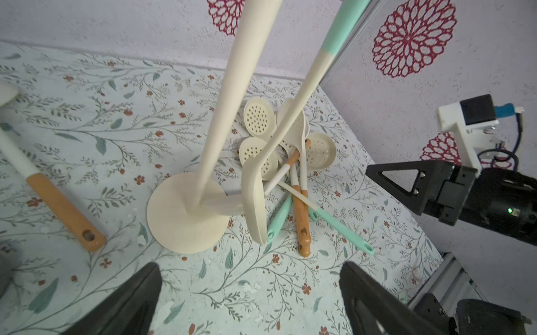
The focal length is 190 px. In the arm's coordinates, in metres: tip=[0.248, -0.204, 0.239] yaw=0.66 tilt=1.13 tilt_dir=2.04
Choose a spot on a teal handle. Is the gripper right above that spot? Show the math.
Teal handle: at (278, 220)
Spot straight below the gripper: (194, 297)
Offset right in the picture ~ 0.136 m
Offset up in the picture ~ 0.118 m
Picture right, in the arm's axes = (cos(yaw), sin(yaw)) = (cos(0.66), sin(0.66)) = (0.790, 0.613)
Picture up, in the arm's axes = (-sin(yaw), cos(yaw)) = (-0.613, 0.790)
Move = offset right * picture right + offset up * picture up = 0.136 * (0.790, 0.613) + 0.118 * (-0.613, 0.790) = (0.035, 0.177) m
Target = tip + move = (0.248, -0.204) + (0.035, 0.177) = (0.283, -0.027) m
Length of the move = sqrt(0.035**2 + 0.177**2) = 0.180 m
Lined up (within 0.02 m)? 0.180 >= 0.02, so no
